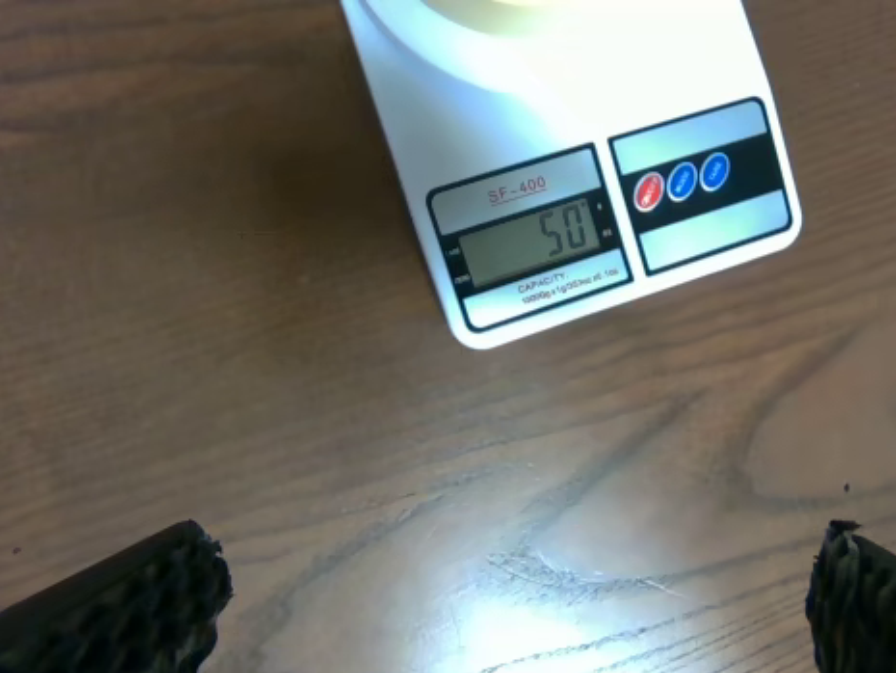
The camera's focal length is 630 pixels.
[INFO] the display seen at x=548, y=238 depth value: 23.8cm
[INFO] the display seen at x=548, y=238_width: 2.0cm
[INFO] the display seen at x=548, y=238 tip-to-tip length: 5.1cm
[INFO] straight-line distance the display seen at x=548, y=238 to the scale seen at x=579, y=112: 4.9cm
